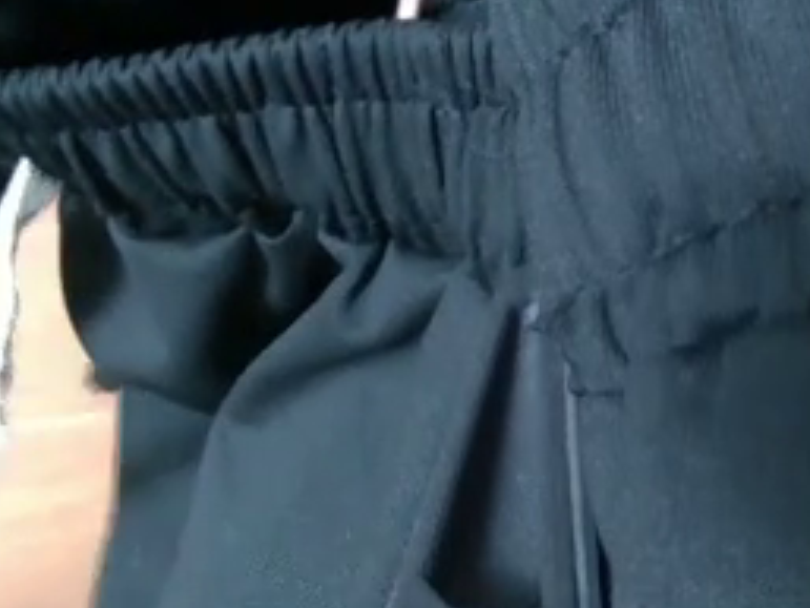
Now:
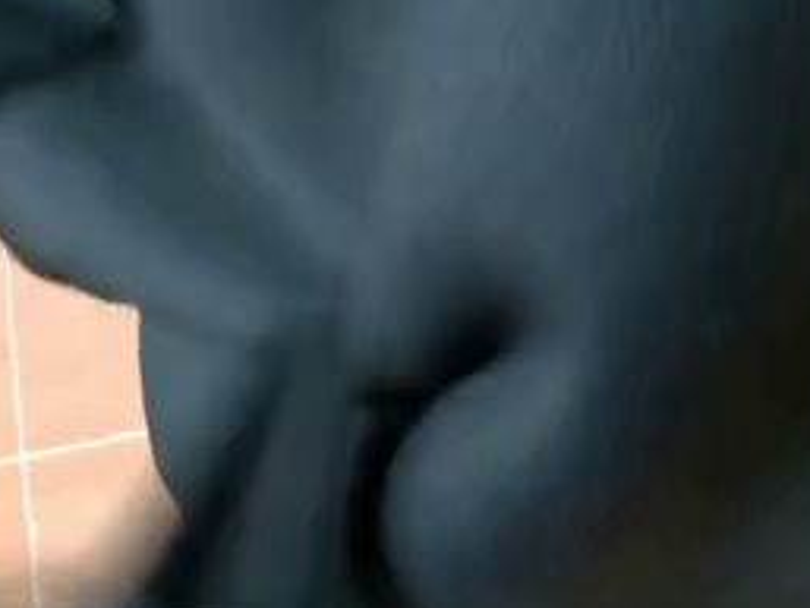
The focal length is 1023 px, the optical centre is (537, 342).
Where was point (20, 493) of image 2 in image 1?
out of view
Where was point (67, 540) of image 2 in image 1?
out of view
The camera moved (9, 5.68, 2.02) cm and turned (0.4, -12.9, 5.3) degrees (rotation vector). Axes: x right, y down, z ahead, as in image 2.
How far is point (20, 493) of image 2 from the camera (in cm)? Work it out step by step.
Same point in image 1: out of view, so can't triangulate
Estimated depth ≈ 120.0 cm
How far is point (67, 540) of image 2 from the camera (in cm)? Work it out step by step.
Same point in image 1: out of view, so can't triangulate
Estimated depth ≈ 118.0 cm
